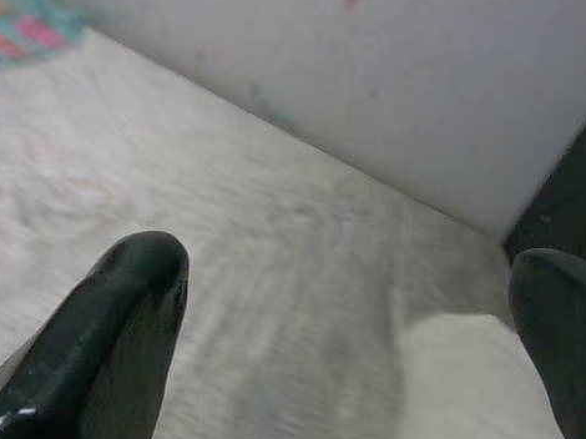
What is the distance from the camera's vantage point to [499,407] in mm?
496

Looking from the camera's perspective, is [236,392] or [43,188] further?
[43,188]

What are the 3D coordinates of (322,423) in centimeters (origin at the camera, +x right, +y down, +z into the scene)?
(3.6, 24.0, 59.2)

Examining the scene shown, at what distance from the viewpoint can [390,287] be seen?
93.5 cm

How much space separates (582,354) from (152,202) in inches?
31.63

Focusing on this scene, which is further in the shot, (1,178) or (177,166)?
(177,166)

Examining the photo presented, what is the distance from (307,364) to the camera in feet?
2.17

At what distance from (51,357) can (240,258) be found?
74.3 centimetres

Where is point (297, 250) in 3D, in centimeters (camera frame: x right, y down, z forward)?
(1.0, 5.5, 90.6)

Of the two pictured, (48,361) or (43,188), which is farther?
(43,188)

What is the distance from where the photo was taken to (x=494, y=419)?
0.48 metres

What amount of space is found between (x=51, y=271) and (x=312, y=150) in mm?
876

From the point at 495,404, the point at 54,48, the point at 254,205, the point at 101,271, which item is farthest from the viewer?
the point at 54,48

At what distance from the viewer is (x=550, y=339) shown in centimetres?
8.6

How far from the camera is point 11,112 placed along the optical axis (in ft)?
2.91

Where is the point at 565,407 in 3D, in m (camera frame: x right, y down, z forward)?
(0.045, 0.031, 0.080)

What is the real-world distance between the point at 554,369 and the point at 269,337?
612 millimetres

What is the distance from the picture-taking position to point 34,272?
0.60 metres

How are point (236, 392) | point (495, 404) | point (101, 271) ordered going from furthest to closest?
point (236, 392), point (495, 404), point (101, 271)

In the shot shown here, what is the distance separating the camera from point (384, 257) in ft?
3.36

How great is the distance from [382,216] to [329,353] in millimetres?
562

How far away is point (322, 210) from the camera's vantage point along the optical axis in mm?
1091

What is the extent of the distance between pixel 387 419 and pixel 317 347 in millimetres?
132
